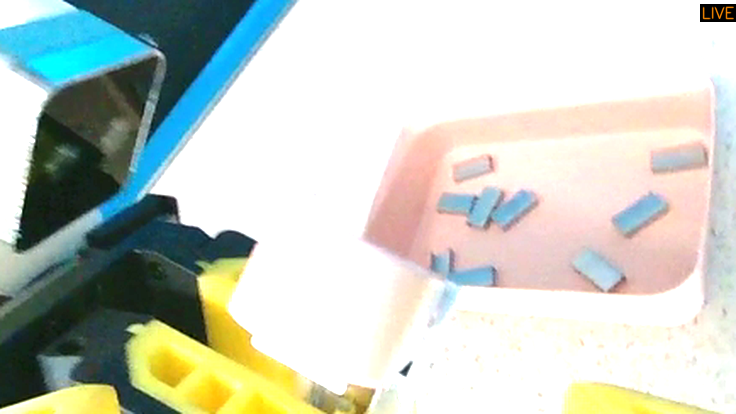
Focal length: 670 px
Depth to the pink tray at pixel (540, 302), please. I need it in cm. 31.9 centimeters
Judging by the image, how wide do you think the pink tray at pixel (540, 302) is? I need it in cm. 17.9 centimeters
